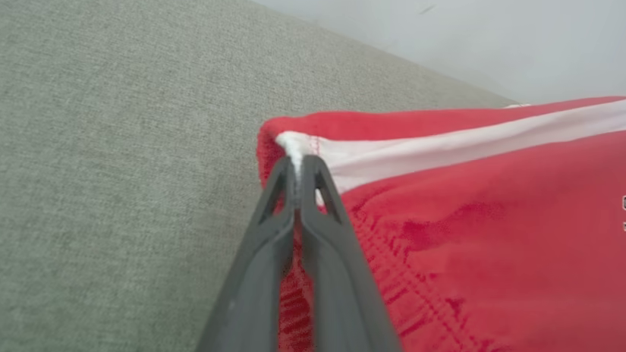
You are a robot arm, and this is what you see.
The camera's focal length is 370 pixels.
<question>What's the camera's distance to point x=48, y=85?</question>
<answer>14.6 centimetres</answer>
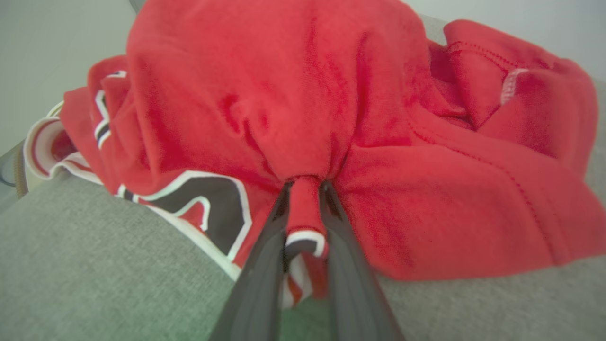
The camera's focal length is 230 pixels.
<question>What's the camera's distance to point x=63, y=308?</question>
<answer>7.6 centimetres</answer>
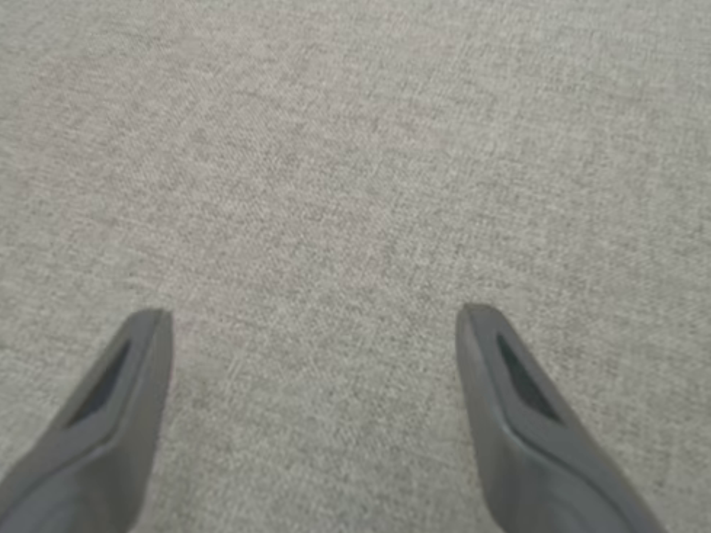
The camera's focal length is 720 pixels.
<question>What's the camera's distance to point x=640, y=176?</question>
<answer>15.1 centimetres</answer>
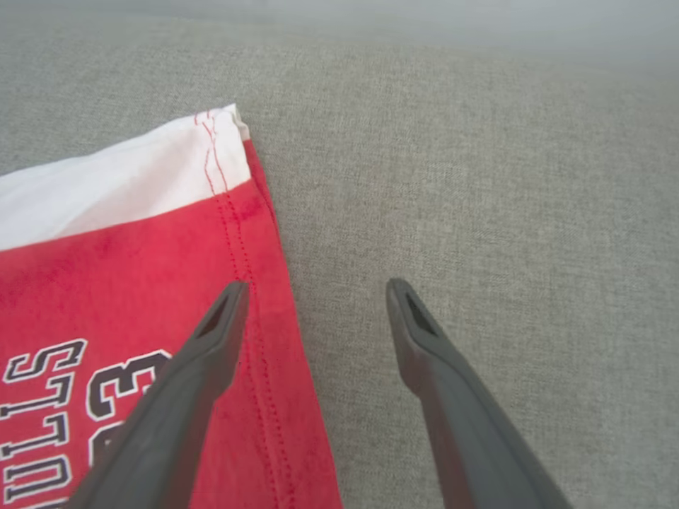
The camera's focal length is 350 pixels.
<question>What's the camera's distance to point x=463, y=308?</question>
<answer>13.3 centimetres</answer>
